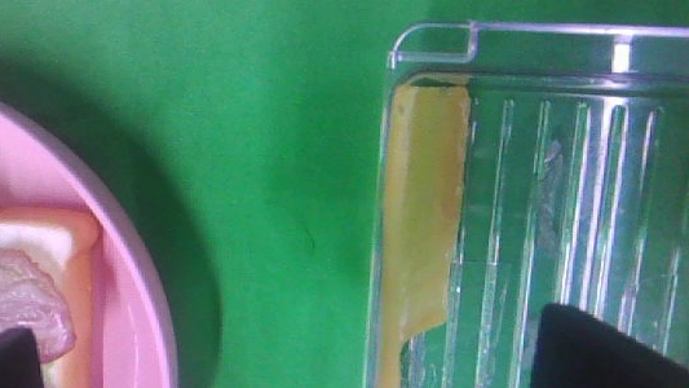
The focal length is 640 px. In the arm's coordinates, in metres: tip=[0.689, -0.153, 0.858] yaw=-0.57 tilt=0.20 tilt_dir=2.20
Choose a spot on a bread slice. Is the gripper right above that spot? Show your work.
Bread slice: pixel (58, 238)
Spot straight below the gripper: (329, 193)
Gap right in the image ≈ -0.091 m
Gap up in the image ≈ -0.014 m
Image right, in the arm's axes = (cos(yaw), sin(yaw)) = (cos(-0.57), sin(-0.57)) = (0.842, -0.540)
Image up, in the arm's axes = (-sin(yaw), cos(yaw)) = (0.540, 0.842)
Move = gap right · image right + gap up · image up = -0.091 · (0.842, -0.540) + (-0.014) · (0.540, 0.842) = (-0.084, 0.037) m
Goal = tip + move = (0.689, -0.153) + (-0.084, 0.037) = (0.605, -0.116) m
Distance to move = √((-0.084)² + 0.037²) = 0.092 m
Lined up (within 0.02 m)? 0.092 ≥ 0.02, so no
